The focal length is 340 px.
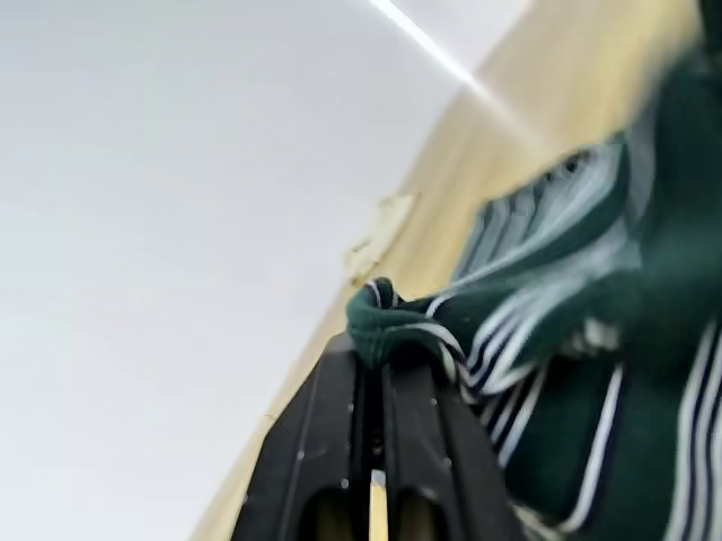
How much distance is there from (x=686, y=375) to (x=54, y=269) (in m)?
0.73

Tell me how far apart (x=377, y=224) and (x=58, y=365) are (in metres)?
0.60

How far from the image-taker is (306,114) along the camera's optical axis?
73.3 centimetres

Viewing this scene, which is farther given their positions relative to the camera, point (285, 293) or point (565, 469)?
point (285, 293)

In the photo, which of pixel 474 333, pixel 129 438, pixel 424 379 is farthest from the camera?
pixel 129 438

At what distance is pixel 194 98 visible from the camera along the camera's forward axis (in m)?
0.65

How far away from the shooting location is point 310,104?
2.425 ft

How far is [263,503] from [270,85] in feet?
2.71

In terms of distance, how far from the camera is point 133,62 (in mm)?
608

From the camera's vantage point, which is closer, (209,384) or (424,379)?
(424,379)

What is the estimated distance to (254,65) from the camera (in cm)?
70.2

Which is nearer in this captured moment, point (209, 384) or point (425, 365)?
point (425, 365)

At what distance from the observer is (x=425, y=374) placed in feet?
0.22

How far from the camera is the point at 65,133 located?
0.55 metres

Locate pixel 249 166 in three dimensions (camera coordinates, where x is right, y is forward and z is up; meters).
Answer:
(-0.234, 0.674, 0.252)

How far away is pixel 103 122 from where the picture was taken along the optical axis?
57.7cm

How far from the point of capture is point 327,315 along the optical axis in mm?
702

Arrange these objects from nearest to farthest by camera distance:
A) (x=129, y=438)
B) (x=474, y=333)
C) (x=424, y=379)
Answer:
(x=424, y=379) → (x=474, y=333) → (x=129, y=438)

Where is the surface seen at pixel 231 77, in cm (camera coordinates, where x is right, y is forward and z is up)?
(-27.2, 68.1, 43.2)

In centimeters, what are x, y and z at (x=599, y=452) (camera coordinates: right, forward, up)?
(6.9, 10.2, -4.7)

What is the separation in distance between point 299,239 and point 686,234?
0.62 m

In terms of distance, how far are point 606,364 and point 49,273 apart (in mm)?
705

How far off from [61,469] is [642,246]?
2.416 ft
